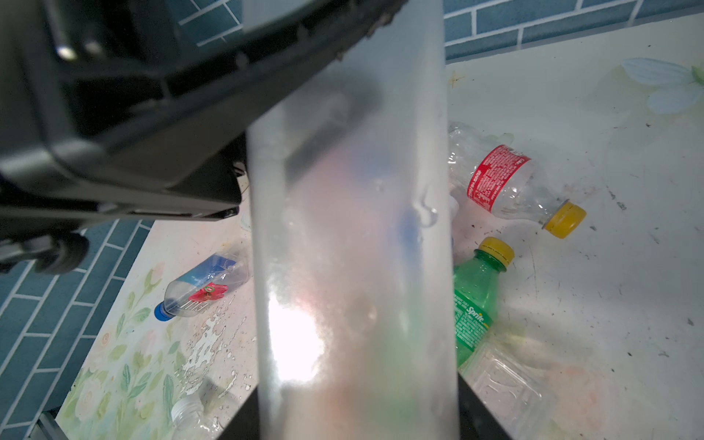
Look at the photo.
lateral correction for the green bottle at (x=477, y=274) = right
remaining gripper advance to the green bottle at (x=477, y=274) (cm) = 12.9
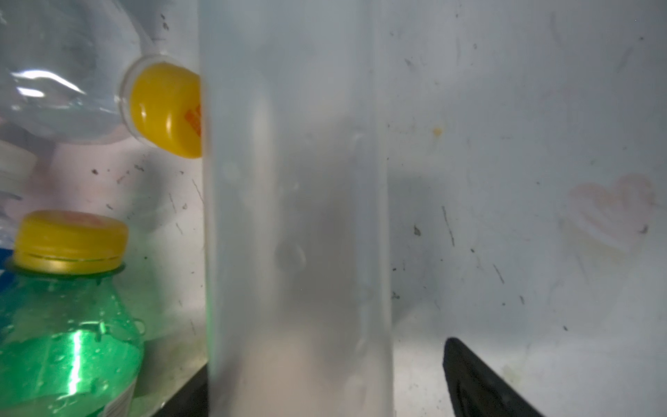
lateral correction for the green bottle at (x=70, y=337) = left
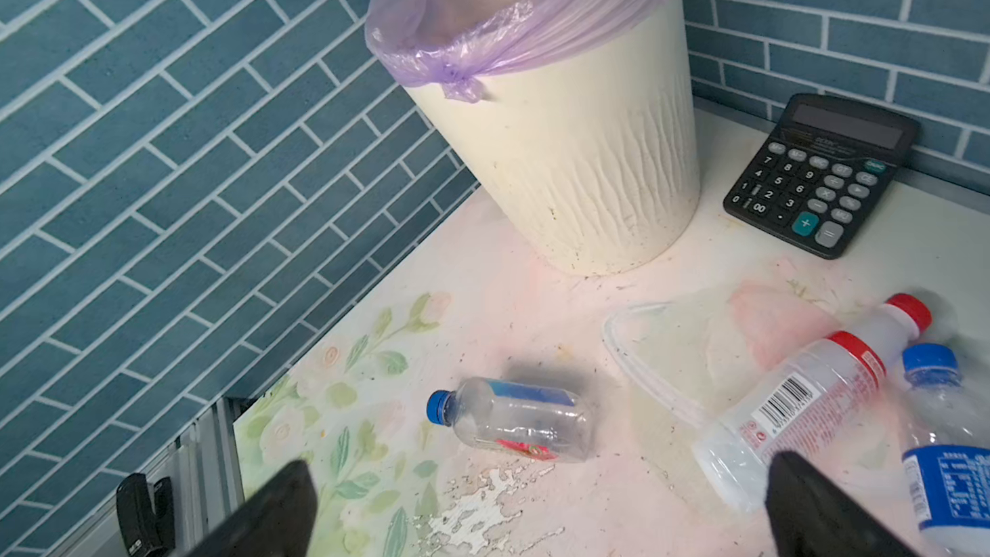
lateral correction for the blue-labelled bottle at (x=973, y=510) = right
